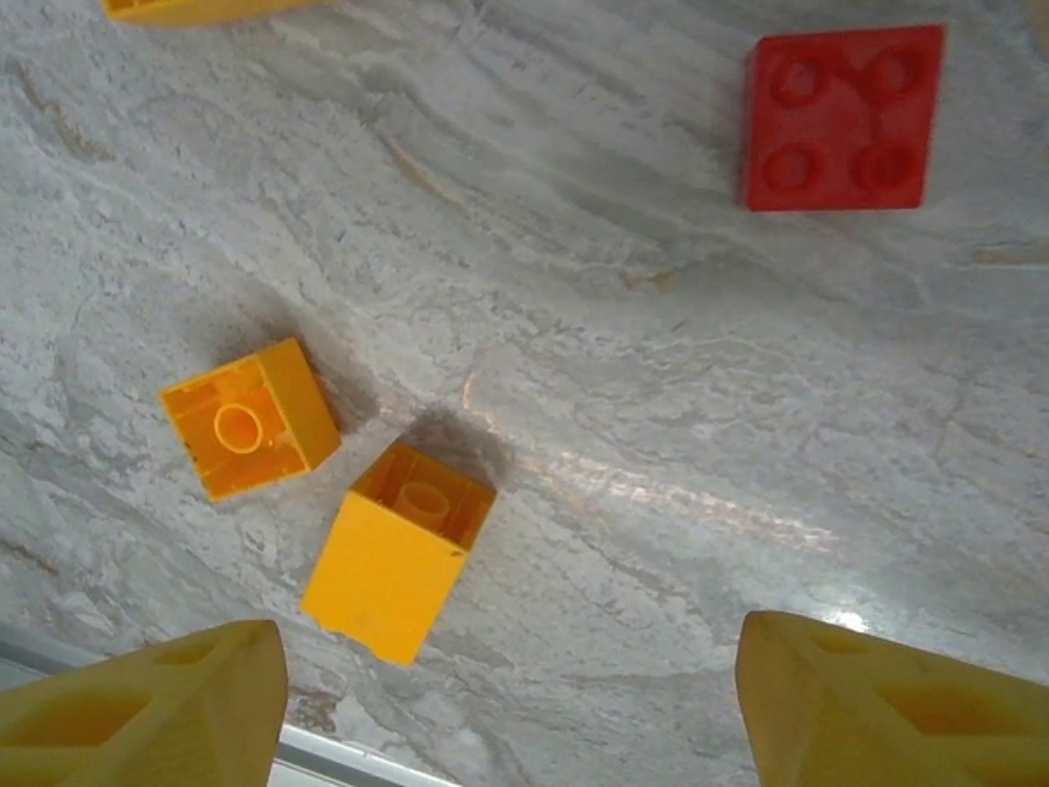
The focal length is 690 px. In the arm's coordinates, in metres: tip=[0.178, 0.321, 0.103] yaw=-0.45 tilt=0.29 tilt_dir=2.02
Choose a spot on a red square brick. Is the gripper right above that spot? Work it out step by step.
Red square brick: at (847, 118)
Going straight down, the gripper lands at: (588, 442)
Gap right in the image ≈ 0.050 m
Gap up in the image ≈ 0.074 m
Image right, in the arm's axes = (cos(yaw), sin(yaw)) = (cos(-0.45), sin(-0.45)) = (0.900, -0.435)
Image up, in the arm's axes = (-sin(yaw), cos(yaw)) = (0.435, 0.900)
Move = gap right × image right + gap up × image up = 0.050 × (0.900, -0.435) + 0.074 × (0.435, 0.900) = (0.077, 0.045) m
Target = tip + move = (0.178, 0.321) + (0.077, 0.045) = (0.255, 0.366) m
Distance to move = √(0.077² + 0.045²) = 0.089 m
Lined up (within 0.02 m)? 0.089 ≥ 0.02, so no
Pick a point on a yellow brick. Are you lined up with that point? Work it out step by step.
Yellow brick: at (394, 554)
Going straight down, the gripper lands at: (588, 442)
Gap right in the image ≈ -0.041 m
Gap up in the image ≈ -0.019 m
Image right, in the arm's axes = (cos(yaw), sin(yaw)) = (cos(-0.45), sin(-0.45)) = (0.900, -0.435)
Image up, in the arm's axes = (-sin(yaw), cos(yaw)) = (0.435, 0.900)
Move = gap right × image right + gap up × image up = -0.041 × (0.900, -0.435) + (-0.019) × (0.435, 0.900) = (-0.045, 0.001) m
Target = tip + move = (0.178, 0.321) + (-0.045, 0.001) = (0.133, 0.322) m
Distance to move = √((-0.045)² + 0.001²) = 0.045 m
Lined up (within 0.02 m)? 0.045 ≥ 0.02, so no
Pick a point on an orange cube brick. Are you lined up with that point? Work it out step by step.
Orange cube brick: at (248, 418)
Going straight down, the gripper lands at: (588, 442)
Gap right in the image ≈ -0.082 m
Gap up in the image ≈ 0.009 m
Image right, in the arm's axes = (cos(yaw), sin(yaw)) = (cos(-0.45), sin(-0.45)) = (0.900, -0.435)
Image up, in the arm's axes = (-sin(yaw), cos(yaw)) = (0.435, 0.900)
Move = gap right × image right + gap up × image up = -0.082 × (0.900, -0.435) + 0.009 × (0.435, 0.900) = (-0.070, 0.044) m
Target = tip + move = (0.178, 0.321) + (-0.070, 0.044) = (0.108, 0.365) m
Distance to move = √((-0.070)² + 0.044²) = 0.083 m
Lined up (within 0.02 m)? 0.083 ≥ 0.02, so no
